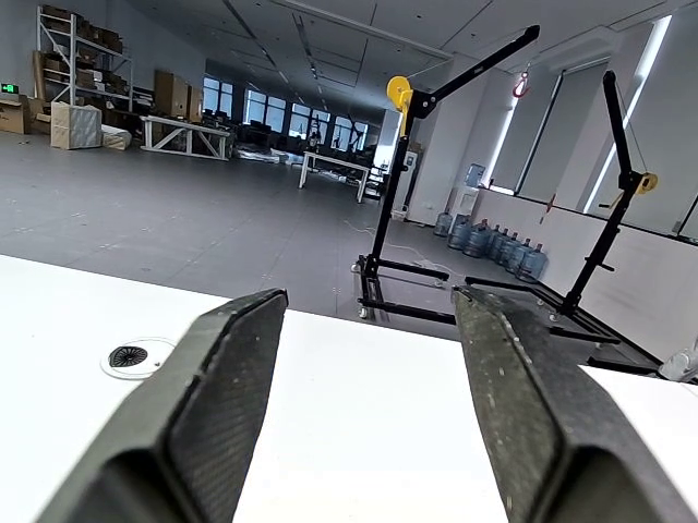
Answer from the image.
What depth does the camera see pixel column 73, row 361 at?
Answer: About 26.9 cm.
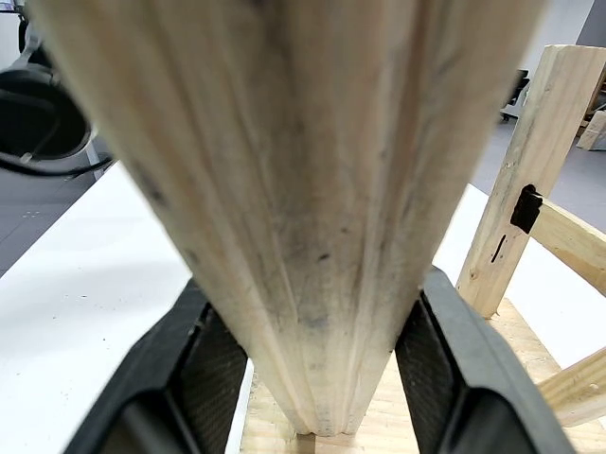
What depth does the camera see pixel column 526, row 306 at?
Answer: About 32.1 cm.
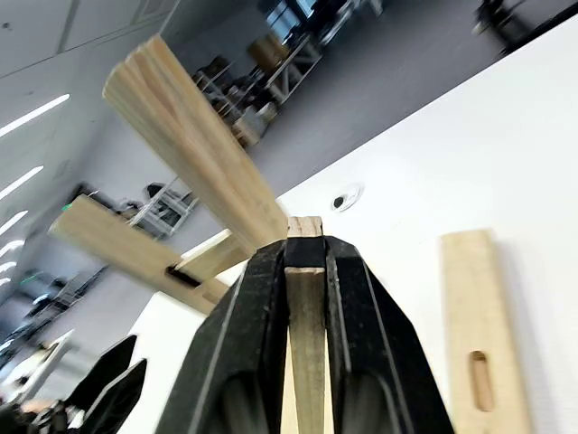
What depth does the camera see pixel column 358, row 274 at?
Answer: About 7.2 cm.
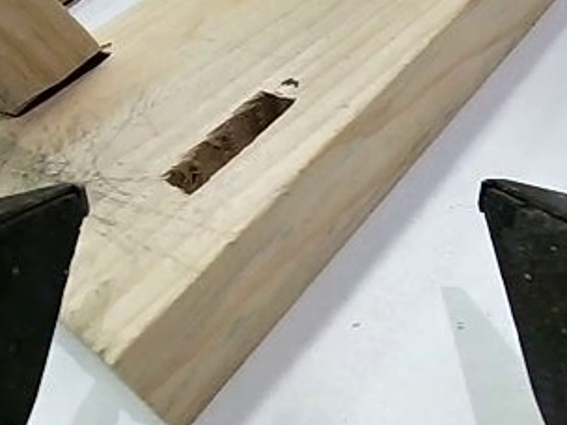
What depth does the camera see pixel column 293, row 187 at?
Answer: About 11.9 cm.
